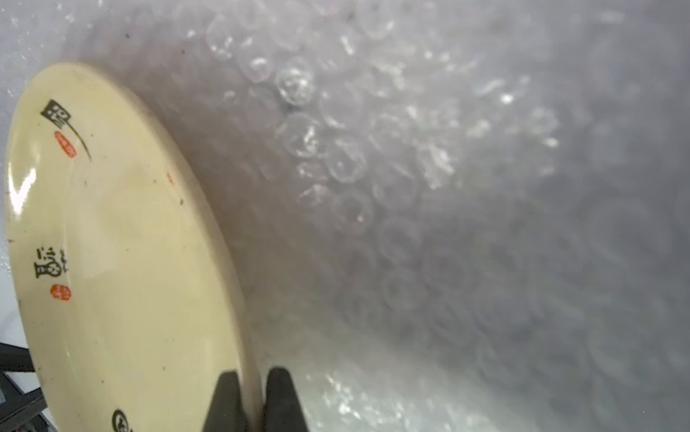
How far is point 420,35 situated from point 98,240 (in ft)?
0.440

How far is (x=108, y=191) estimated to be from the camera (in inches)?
5.06

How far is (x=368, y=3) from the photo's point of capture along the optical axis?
3.11 inches

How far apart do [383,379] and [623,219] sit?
0.066m

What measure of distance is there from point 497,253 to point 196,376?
96 millimetres

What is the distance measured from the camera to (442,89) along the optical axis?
0.080m

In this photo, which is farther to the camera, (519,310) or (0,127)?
(0,127)

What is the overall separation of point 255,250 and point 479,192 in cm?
6.6

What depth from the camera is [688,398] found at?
8.5 centimetres

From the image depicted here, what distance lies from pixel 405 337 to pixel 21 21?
187 mm

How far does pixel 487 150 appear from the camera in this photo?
82 millimetres

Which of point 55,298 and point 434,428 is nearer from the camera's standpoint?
point 434,428

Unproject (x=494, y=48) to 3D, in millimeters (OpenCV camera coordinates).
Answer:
(25, -27, 74)

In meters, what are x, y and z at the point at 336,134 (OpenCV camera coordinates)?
(-0.002, -0.018, 0.094)

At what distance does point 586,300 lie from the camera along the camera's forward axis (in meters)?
0.086

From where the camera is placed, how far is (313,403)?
0.447 feet

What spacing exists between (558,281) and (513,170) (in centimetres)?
2.1

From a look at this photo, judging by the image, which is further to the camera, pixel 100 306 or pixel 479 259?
pixel 100 306

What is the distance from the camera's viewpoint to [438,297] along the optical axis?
9.9cm

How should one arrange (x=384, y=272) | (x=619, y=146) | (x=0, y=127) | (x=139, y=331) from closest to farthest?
1. (x=619, y=146)
2. (x=384, y=272)
3. (x=139, y=331)
4. (x=0, y=127)

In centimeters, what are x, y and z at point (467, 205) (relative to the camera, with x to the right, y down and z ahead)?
(2.3, -0.3, 8.8)

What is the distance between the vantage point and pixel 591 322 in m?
0.087

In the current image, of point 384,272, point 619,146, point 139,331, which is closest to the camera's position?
point 619,146
